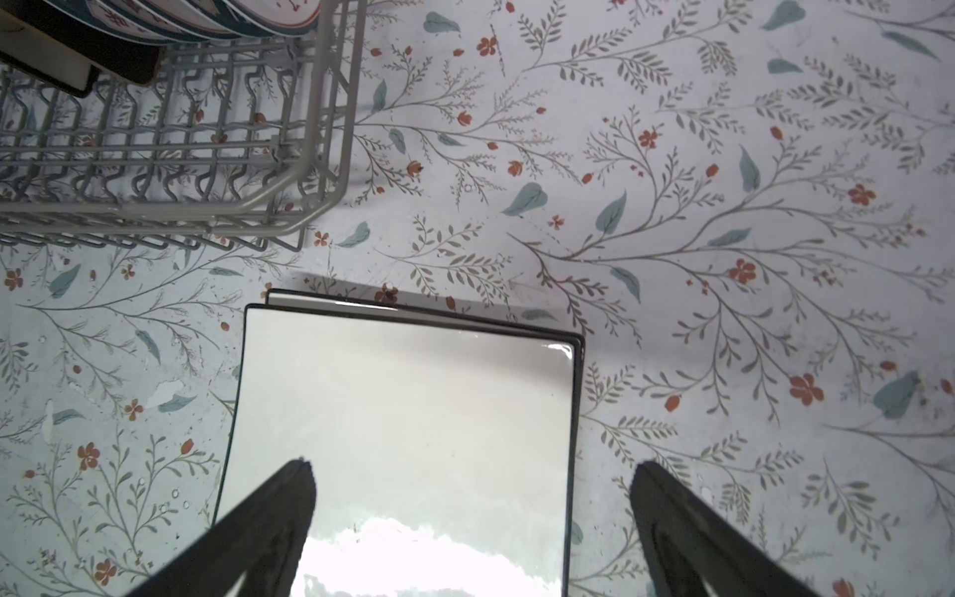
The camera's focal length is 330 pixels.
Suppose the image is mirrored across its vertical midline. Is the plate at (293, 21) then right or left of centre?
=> Right.
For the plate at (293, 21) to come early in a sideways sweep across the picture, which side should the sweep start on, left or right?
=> Left.
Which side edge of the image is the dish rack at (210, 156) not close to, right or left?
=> Right.
